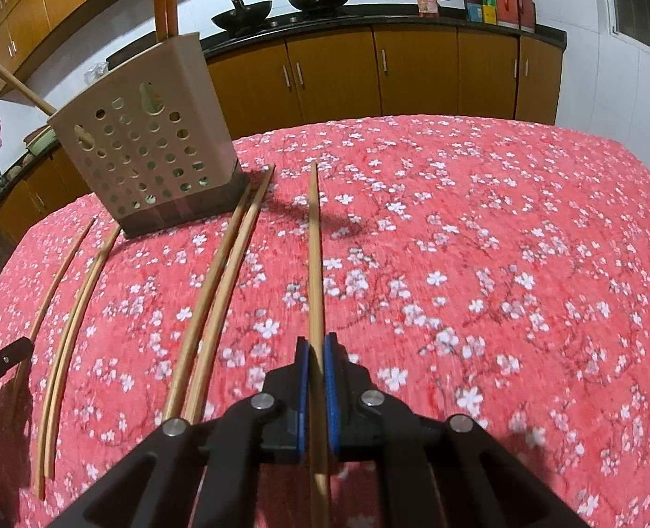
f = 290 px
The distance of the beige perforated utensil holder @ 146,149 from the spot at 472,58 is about 149.1 cm.
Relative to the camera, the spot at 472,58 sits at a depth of 98.1 cm.
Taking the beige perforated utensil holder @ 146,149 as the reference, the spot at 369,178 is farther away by 5.2 cm.
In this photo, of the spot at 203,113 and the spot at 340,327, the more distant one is the spot at 203,113.
